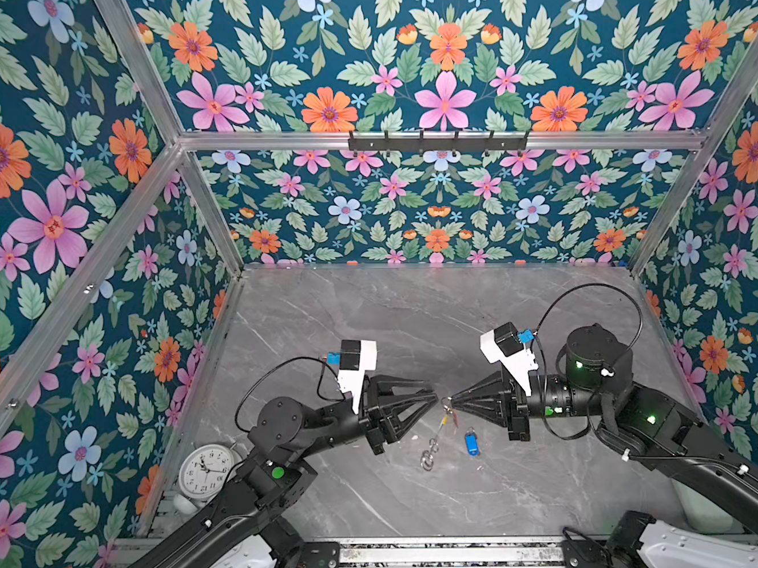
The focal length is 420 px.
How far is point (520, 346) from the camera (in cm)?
52.2
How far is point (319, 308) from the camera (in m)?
1.138
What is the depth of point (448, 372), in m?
1.006
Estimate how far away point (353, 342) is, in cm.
54.2
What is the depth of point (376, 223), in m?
1.159
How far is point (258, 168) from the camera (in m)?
1.023
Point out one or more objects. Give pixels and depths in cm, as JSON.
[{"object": "white alarm clock", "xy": [204, 468], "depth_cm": 82.6}]
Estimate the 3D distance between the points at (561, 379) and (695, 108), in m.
0.766
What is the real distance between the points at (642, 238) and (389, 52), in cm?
84.7
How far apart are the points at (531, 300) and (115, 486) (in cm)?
101.5
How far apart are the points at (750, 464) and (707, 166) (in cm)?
79.9
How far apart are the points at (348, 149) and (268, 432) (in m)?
0.670
